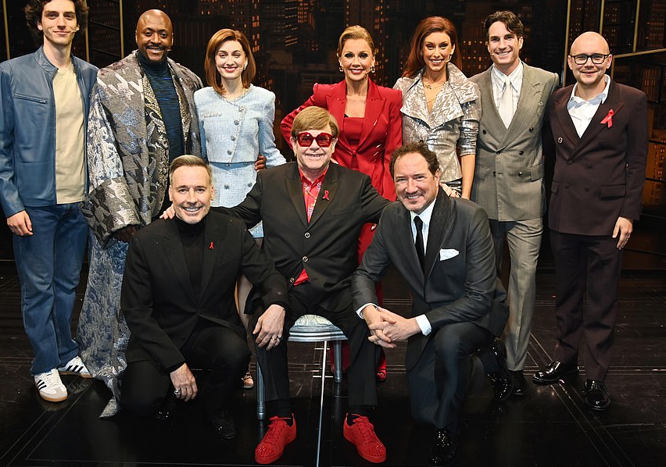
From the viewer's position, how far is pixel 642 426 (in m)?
3.30

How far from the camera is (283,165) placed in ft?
11.2

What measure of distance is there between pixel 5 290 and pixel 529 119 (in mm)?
3804

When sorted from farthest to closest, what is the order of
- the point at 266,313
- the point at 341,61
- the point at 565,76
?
the point at 565,76, the point at 341,61, the point at 266,313

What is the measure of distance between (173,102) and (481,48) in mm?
3305

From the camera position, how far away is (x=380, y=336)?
3016 mm

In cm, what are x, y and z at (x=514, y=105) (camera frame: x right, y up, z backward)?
(87, 61, -357)

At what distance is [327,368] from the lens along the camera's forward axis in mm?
3951

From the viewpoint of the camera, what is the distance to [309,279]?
10.6 ft

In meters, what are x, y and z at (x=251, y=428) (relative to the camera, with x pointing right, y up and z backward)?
(-0.36, -0.85, -3.25)

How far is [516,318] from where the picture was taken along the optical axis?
12.0 feet

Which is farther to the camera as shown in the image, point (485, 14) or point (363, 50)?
point (485, 14)

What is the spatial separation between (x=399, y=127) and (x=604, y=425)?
5.42 ft

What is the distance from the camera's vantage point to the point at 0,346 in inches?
165

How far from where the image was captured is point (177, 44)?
5.93 m

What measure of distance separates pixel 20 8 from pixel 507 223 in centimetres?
428

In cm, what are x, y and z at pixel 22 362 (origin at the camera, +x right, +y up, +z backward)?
(-166, -69, -398)

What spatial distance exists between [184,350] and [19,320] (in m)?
1.96

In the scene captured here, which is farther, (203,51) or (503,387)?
(203,51)

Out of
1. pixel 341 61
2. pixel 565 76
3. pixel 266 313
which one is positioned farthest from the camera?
pixel 565 76

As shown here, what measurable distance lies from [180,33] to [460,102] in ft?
10.4

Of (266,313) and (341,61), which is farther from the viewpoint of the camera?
(341,61)

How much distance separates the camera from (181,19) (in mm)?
5925
